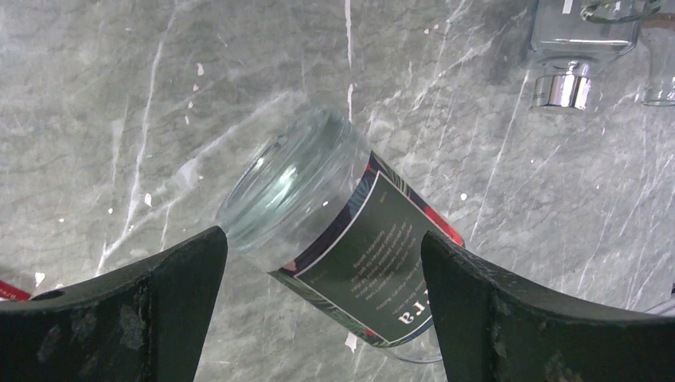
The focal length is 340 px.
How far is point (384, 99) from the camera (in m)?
0.261
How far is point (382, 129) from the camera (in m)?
0.265
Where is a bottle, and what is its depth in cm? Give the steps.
Position in the image: (575, 45)
Edge pixels: (568, 111), (586, 22)
Apparent size = sqrt((586 - 568)^2 + (111 - 22)^2) = 91 px
Actual size ≈ 5.6 cm
Distance from the camera = focal length * actual size / apparent size = 340 * 5.6 / 91 = 20.9 cm
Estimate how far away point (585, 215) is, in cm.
41.1
